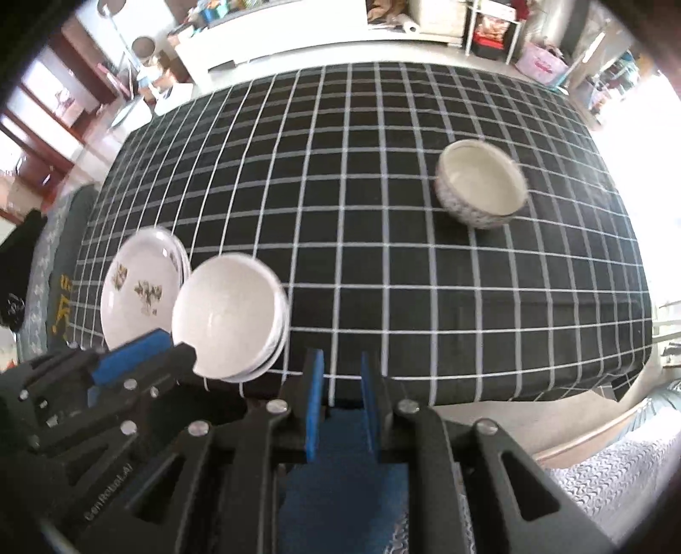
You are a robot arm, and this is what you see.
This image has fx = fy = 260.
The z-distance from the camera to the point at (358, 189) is 302 mm.
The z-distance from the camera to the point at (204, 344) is 234 mm.
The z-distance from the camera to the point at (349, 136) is 326 mm.
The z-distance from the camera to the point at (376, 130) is 324 mm.
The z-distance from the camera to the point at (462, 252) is 270 mm.
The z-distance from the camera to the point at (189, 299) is 235 mm.
